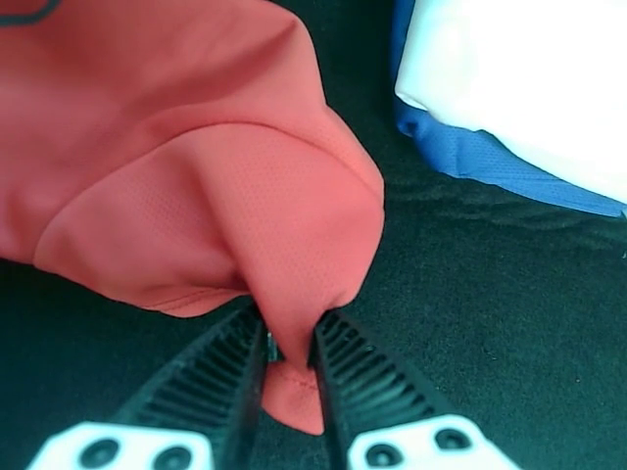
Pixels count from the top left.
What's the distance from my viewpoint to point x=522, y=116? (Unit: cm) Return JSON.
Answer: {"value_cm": 15.2}
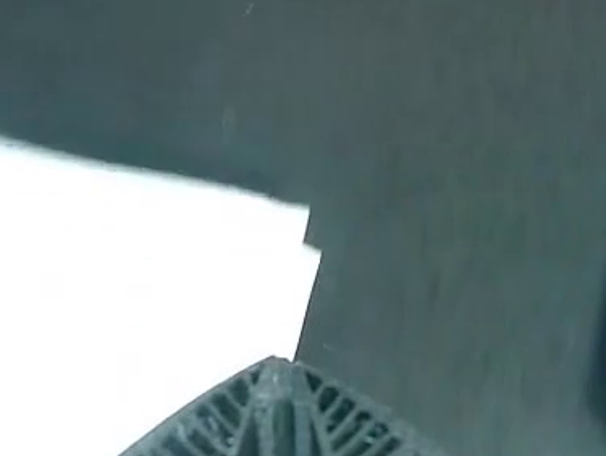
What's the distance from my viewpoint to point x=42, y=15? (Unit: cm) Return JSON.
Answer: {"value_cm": 28.3}
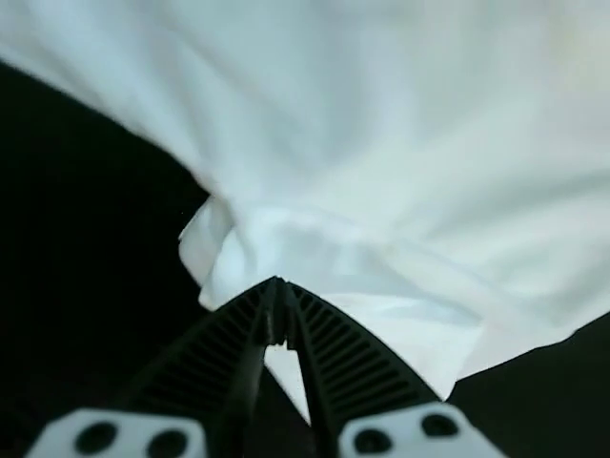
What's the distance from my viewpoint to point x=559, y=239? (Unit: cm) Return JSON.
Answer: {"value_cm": 17.2}
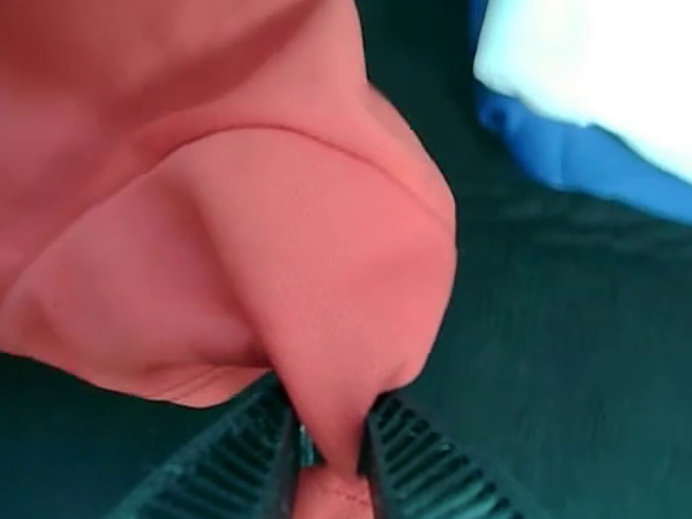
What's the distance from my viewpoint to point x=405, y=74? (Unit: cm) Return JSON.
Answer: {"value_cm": 19.4}
